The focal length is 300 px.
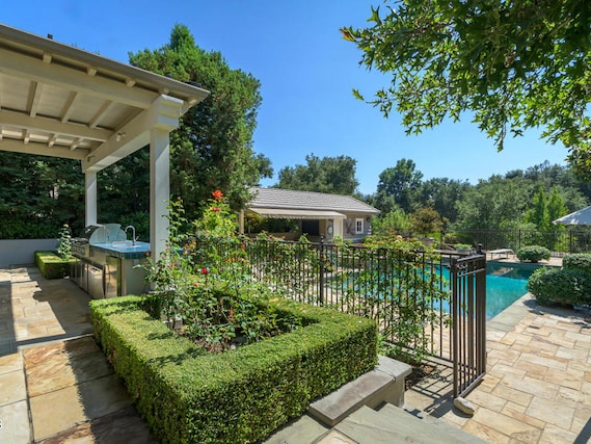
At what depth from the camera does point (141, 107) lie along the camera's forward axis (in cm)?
481

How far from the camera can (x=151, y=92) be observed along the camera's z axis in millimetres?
4747

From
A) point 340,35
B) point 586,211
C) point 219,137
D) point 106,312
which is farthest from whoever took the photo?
point 219,137

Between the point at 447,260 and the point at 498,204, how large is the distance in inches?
872

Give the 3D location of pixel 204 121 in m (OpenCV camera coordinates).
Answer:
(-4.42, -4.87, 14.26)

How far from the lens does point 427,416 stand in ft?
10.3

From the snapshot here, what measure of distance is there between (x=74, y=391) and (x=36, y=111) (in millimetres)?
5454

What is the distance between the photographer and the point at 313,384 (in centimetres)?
264

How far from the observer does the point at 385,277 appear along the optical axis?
4366mm

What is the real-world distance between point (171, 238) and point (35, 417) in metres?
2.43

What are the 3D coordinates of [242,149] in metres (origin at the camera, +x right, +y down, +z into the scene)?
(-2.65, -3.63, 14.75)

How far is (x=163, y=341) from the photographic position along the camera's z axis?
2863 mm

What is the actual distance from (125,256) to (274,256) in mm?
2583

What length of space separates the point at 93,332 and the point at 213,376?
3215 mm

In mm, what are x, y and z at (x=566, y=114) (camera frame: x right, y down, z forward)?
(2891, -1142, 3215)

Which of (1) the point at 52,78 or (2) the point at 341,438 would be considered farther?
(1) the point at 52,78

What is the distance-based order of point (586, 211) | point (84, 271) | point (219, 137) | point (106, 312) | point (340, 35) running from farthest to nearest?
point (219, 137)
point (586, 211)
point (84, 271)
point (106, 312)
point (340, 35)

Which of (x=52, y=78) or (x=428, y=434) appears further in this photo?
(x=52, y=78)

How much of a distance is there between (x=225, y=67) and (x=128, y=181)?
24.4 ft

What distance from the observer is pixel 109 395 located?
2866mm

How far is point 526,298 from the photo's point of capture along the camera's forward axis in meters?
8.33

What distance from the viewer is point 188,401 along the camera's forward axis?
1.86 meters

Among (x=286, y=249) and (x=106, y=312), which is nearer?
(x=106, y=312)
